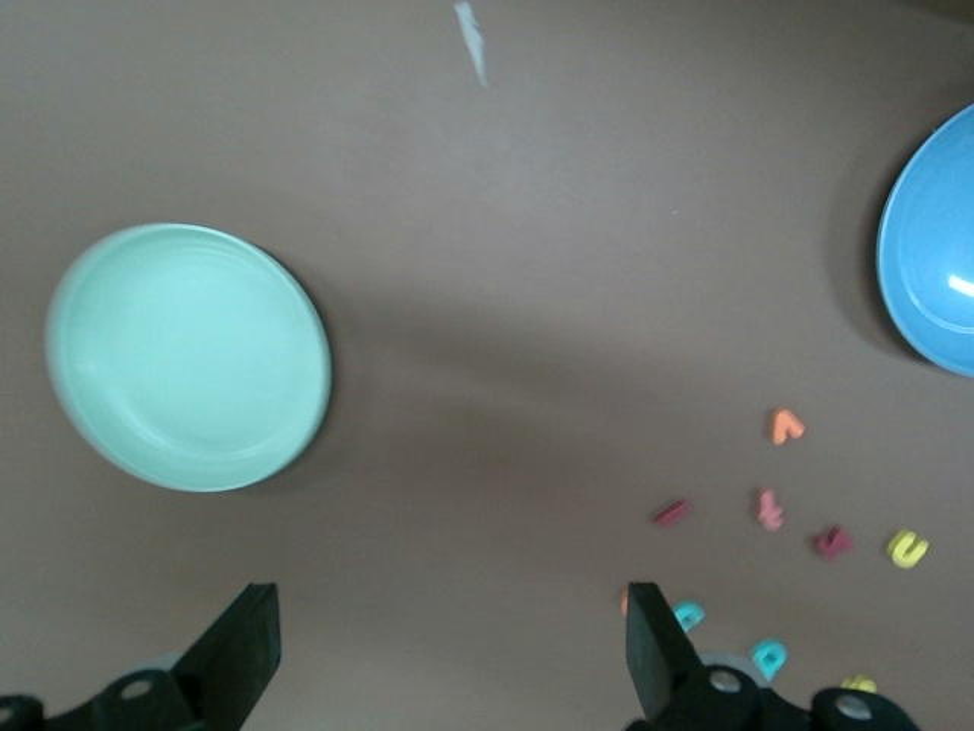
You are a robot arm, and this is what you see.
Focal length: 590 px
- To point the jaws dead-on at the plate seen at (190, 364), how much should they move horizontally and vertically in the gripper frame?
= Left 21.7cm, up 4.3cm.
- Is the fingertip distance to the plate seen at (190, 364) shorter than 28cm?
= No.
